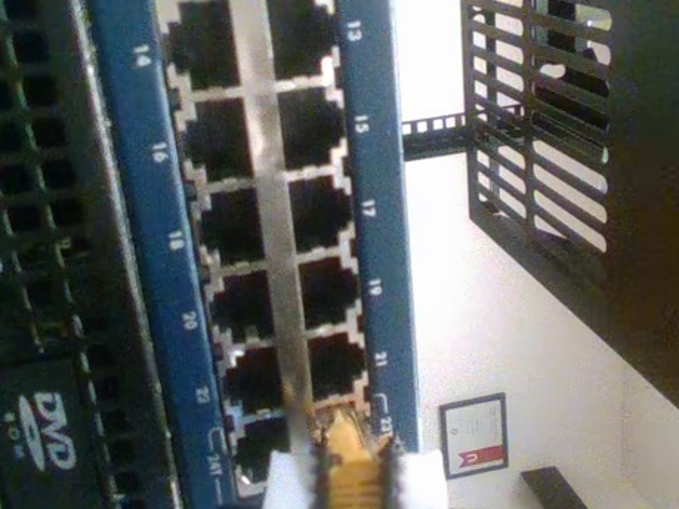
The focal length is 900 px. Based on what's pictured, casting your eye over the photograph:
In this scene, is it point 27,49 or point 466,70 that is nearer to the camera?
point 27,49

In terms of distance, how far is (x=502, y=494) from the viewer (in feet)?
10.60

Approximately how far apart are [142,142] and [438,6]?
2.17 metres

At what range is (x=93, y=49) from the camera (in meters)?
0.12

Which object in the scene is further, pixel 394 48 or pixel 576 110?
pixel 576 110

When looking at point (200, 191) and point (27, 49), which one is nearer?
point (27, 49)

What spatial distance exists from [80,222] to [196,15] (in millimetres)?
33

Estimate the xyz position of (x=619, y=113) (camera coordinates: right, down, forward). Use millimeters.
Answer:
(116, -59, 375)

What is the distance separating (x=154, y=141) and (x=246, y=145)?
0.044 feet

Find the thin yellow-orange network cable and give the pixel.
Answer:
[349, 496]

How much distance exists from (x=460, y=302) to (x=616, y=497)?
37.69 inches

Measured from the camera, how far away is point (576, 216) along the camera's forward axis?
42.8cm

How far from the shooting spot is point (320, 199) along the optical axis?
0.14m

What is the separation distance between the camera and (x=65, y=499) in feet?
0.46

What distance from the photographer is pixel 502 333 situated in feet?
10.04

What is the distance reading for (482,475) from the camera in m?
3.20

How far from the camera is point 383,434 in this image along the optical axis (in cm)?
16.0

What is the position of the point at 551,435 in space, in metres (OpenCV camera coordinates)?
(0.762, 0.653, 3.219)
